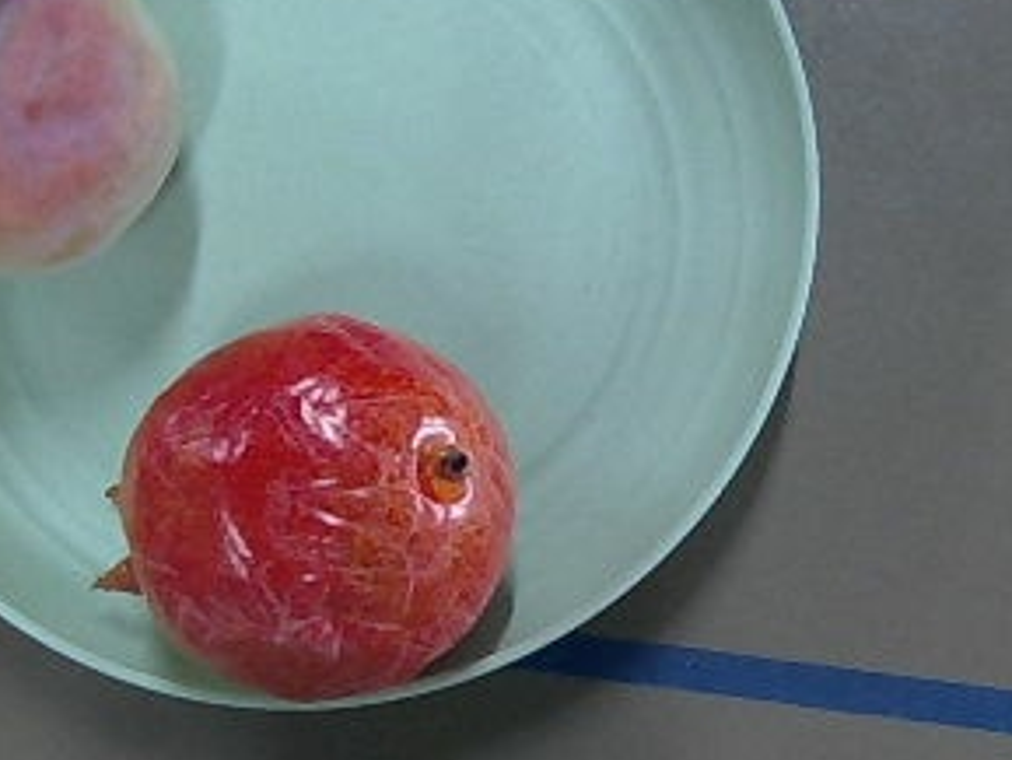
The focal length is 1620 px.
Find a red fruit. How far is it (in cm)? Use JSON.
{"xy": [320, 485], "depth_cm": 31.2}
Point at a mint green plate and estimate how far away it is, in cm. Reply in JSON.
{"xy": [498, 117], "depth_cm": 39.1}
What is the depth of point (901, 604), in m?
0.384
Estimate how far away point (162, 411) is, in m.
0.321
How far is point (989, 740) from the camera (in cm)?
38.1
